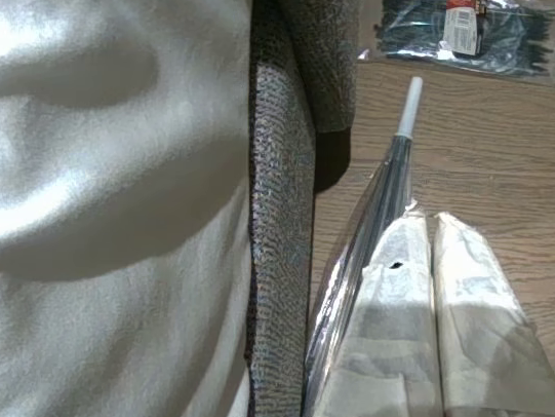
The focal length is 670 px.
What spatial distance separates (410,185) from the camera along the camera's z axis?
0.683 metres

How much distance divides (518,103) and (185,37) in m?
0.530

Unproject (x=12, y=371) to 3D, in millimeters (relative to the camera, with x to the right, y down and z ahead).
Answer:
(-52, 33, 137)

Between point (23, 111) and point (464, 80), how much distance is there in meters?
0.618

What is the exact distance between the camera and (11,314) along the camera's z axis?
13.9 centimetres

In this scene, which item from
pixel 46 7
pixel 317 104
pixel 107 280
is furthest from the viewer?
pixel 317 104

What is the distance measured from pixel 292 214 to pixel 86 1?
283 millimetres

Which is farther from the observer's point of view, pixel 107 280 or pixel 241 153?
pixel 241 153

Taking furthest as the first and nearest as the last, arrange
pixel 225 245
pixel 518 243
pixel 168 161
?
pixel 518 243 → pixel 225 245 → pixel 168 161

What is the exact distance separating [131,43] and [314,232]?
0.503m

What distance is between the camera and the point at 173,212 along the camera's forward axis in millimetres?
222

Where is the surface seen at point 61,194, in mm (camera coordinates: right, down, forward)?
(-47, -3, 153)

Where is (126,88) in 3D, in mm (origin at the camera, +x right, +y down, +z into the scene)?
(-39, -31, 188)

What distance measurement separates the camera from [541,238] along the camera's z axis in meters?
0.645

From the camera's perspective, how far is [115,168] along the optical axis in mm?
177

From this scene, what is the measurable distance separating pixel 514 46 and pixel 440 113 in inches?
4.25

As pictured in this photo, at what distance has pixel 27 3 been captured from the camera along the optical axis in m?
0.146

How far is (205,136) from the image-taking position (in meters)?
0.256

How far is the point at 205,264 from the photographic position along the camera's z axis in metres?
0.248

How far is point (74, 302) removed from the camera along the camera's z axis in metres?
0.160

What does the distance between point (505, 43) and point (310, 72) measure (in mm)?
341

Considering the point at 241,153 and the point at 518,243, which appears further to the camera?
the point at 518,243
